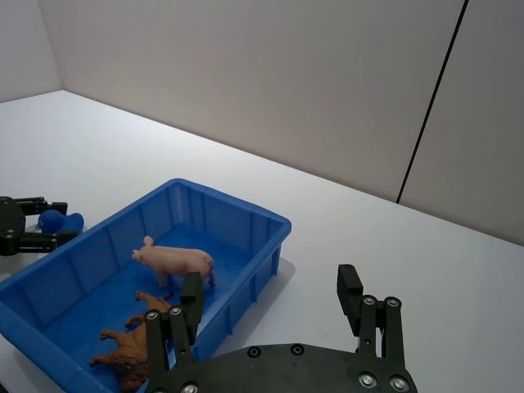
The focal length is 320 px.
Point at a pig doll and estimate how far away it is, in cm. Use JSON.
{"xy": [168, 261], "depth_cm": 34.3}
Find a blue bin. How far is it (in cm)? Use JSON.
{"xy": [75, 294], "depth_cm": 34.0}
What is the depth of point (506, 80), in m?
0.392
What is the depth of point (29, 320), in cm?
30.1
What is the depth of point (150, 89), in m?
0.749
